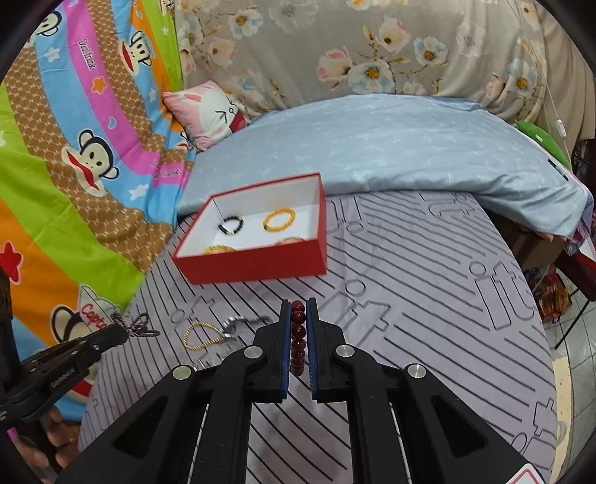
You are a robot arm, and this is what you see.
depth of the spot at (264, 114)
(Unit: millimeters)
The depth is 1046 mm.
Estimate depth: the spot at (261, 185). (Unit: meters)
0.422 m, roughly.
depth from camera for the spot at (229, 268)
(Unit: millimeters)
It's roughly 316 mm from the lens.
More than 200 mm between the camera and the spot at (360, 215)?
Yes
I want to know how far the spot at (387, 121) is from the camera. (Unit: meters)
Roughly 0.656 m.
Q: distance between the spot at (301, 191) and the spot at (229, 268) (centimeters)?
roughly 20.1 cm
